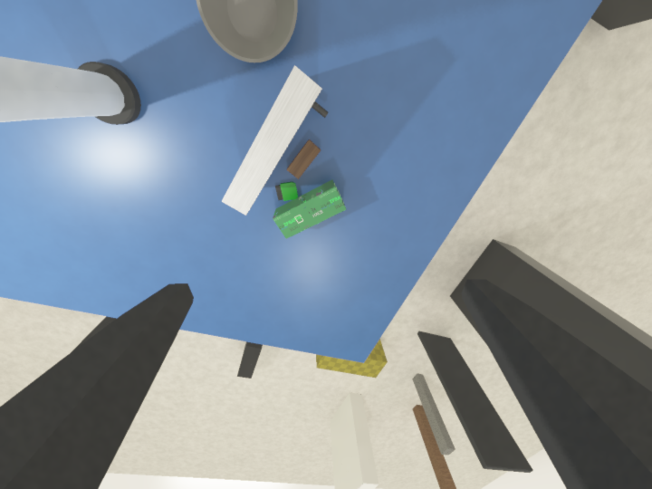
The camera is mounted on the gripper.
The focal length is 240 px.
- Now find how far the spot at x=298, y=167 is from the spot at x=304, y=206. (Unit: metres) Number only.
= 0.08
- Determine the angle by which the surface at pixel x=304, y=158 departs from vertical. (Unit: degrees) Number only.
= 90
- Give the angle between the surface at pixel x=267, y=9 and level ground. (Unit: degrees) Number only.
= 0
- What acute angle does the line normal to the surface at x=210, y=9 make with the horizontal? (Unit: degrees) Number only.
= 37
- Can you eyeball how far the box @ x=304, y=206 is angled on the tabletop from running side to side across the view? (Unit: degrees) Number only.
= 27
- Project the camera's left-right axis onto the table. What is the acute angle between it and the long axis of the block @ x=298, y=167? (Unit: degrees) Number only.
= 50
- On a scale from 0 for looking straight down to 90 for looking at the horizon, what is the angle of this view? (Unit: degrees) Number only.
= 29
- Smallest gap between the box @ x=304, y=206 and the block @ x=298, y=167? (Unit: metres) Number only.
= 0.04
